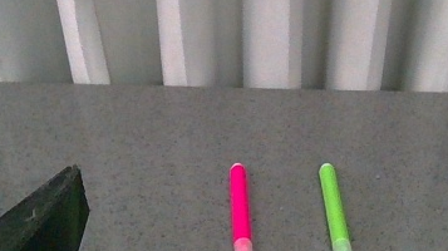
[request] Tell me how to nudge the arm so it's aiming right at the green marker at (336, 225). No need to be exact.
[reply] The move is 74 mm right and 262 mm down.
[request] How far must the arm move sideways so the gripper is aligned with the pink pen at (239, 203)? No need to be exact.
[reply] Should be 11 mm left.
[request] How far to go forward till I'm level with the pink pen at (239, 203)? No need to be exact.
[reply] 257 mm from the fingertips.
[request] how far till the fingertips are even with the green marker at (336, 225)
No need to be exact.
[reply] Estimated 232 mm.
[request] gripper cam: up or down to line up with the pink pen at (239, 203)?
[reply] It's down.
